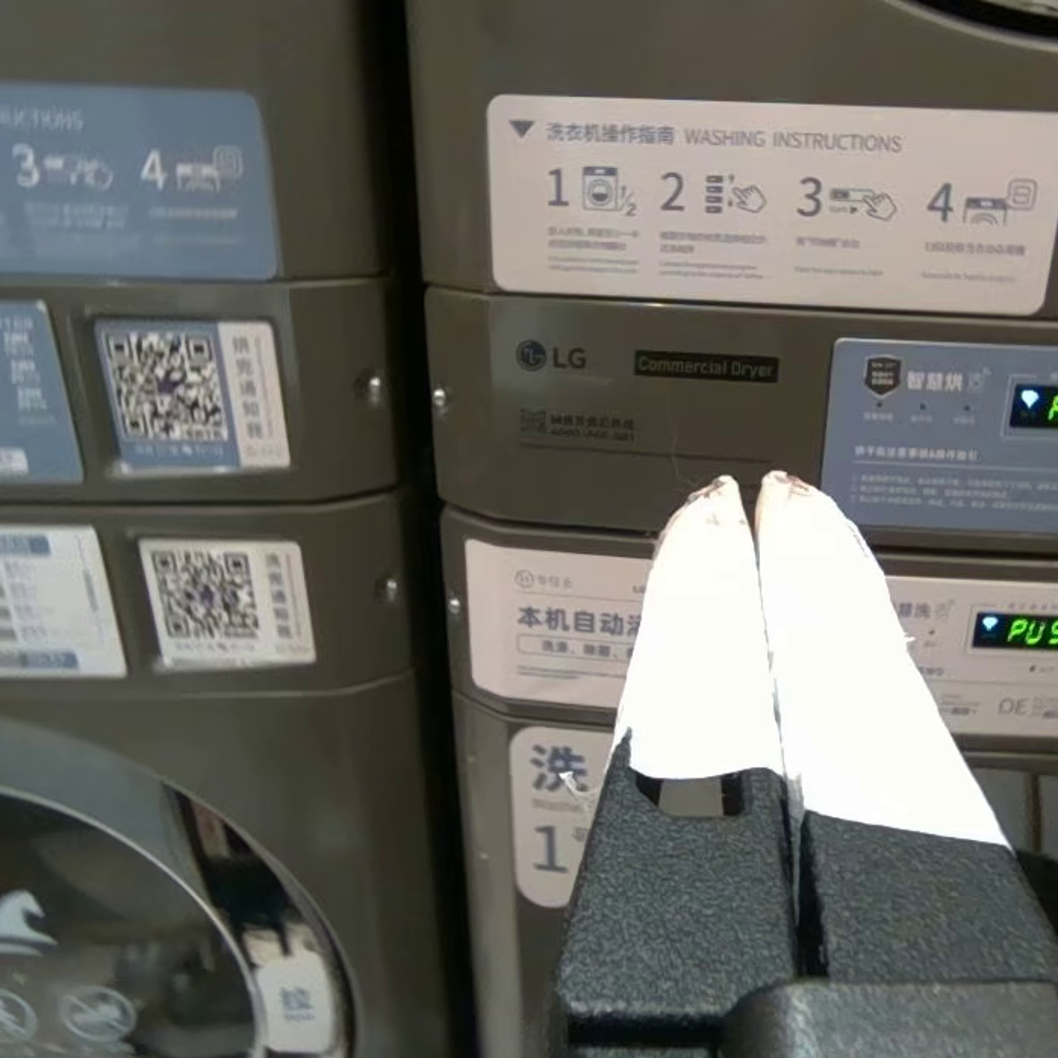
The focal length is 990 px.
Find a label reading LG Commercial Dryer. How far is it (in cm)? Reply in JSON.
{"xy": [736, 202], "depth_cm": 49.0}
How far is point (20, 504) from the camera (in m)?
0.58
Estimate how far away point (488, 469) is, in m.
0.57
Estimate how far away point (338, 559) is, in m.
0.62
